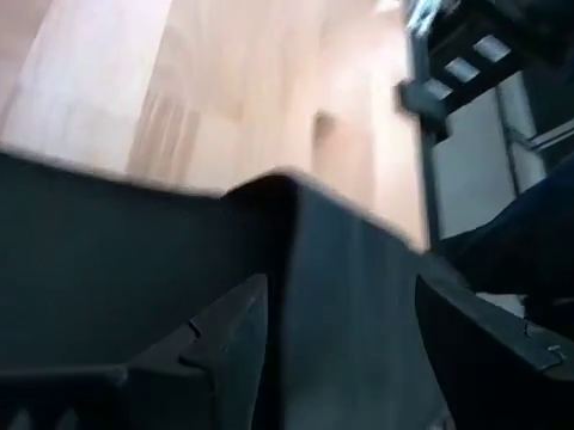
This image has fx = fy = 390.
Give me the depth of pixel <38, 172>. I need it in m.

The camera is separated from pixel <38, 172> by 0.157 meters.

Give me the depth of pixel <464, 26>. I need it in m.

The camera is separated from pixel <464, 26> by 0.463 meters.

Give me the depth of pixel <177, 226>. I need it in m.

The camera is separated from pixel <177, 226> by 0.176 meters.

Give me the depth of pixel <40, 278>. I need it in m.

The camera is separated from pixel <40, 278> by 0.145 meters.

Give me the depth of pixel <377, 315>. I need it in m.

The camera is separated from pixel <377, 315> by 0.192 meters.

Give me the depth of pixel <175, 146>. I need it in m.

The camera is separated from pixel <175, 146> by 0.193 meters.

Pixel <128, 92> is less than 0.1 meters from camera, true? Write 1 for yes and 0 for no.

0

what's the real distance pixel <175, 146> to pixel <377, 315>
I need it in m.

The estimated distance from pixel <377, 315> to pixel <175, 146> is 0.131 meters.

